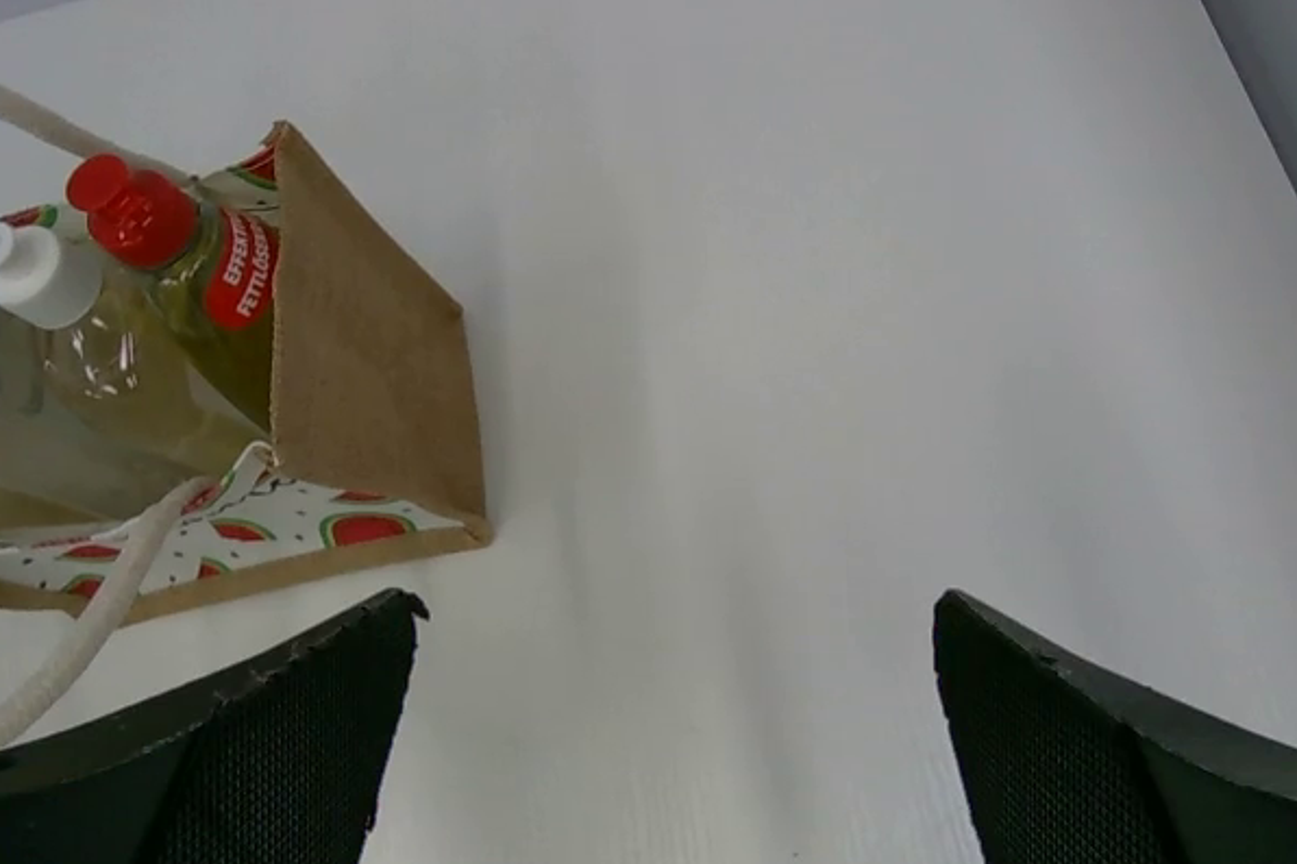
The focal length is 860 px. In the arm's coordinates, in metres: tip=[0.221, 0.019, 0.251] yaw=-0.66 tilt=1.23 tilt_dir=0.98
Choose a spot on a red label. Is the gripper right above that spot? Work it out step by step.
Red label: pixel (238, 303)
Spot straight below the gripper: (769, 719)
Offset right in the picture ≈ -0.168 m
Offset up in the picture ≈ 0.127 m
Picture right, in the arm's axes = (cos(yaw), sin(yaw)) = (cos(-0.66), sin(-0.66)) = (0.790, -0.613)
Picture up, in the arm's axes = (-sin(yaw), cos(yaw)) = (0.613, 0.790)
Move = offset right · picture right + offset up · picture up = -0.168 · (0.790, -0.613) + 0.127 · (0.613, 0.790) = (-0.055, 0.203) m
Target = tip + move = (0.221, 0.019) + (-0.055, 0.203) = (0.166, 0.222) m
Length of the move = √((-0.055)² + 0.203²) = 0.210 m
Lined up (within 0.02 m)? 0.210 ≥ 0.02, so no
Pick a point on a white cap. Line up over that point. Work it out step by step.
White cap: pixel (48, 277)
Spot straight below the gripper: (769, 719)
Offset right in the picture ≈ -0.225 m
Offset up in the picture ≈ 0.130 m
Picture right, in the arm's axes = (cos(yaw), sin(yaw)) = (cos(-0.66), sin(-0.66)) = (0.790, -0.613)
Picture up, in the arm's axes = (-sin(yaw), cos(yaw)) = (0.613, 0.790)
Move = offset right · picture right + offset up · picture up = -0.225 · (0.790, -0.613) + 0.130 · (0.613, 0.790) = (-0.098, 0.241) m
Target = tip + move = (0.221, 0.019) + (-0.098, 0.241) = (0.123, 0.260) m
Length of the move = √((-0.098)² + 0.241²) = 0.260 m
Lined up to begin with (within 0.02 m)? 0.260 ≥ 0.02, so no
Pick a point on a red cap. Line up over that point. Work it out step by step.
Red cap: pixel (140, 216)
Spot straight below the gripper: (769, 719)
Offset right in the picture ≈ -0.176 m
Offset up in the picture ≈ 0.136 m
Picture right, in the arm's axes = (cos(yaw), sin(yaw)) = (cos(-0.66), sin(-0.66)) = (0.790, -0.613)
Picture up, in the arm's axes = (-sin(yaw), cos(yaw)) = (0.613, 0.790)
Move = offset right · picture right + offset up · picture up = -0.176 · (0.790, -0.613) + 0.136 · (0.613, 0.790) = (-0.056, 0.215) m
Target = tip + move = (0.221, 0.019) + (-0.056, 0.215) = (0.165, 0.234) m
Length of the move = √((-0.056)² + 0.215²) = 0.222 m
Lined up to begin with (within 0.02 m)? 0.222 ≥ 0.02, so no
